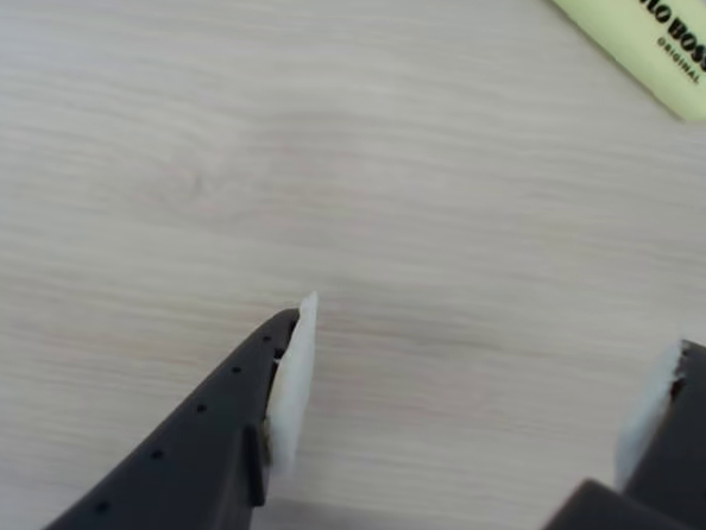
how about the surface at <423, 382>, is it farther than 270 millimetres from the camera No
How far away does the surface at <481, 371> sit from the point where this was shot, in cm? 13.3 centimetres
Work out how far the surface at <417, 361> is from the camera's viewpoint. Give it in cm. 13.1 centimetres
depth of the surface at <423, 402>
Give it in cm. 12.9 centimetres
